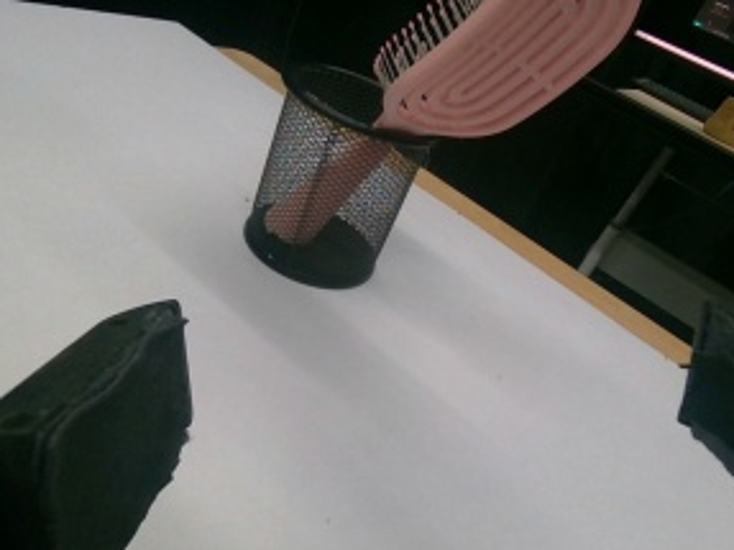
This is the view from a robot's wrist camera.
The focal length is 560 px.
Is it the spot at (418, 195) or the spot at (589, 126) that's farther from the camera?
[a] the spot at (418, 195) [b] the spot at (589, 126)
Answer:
[b]
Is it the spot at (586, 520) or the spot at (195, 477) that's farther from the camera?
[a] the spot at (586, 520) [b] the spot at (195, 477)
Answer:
[a]
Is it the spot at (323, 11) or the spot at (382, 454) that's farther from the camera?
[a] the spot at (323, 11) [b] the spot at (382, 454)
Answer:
[a]
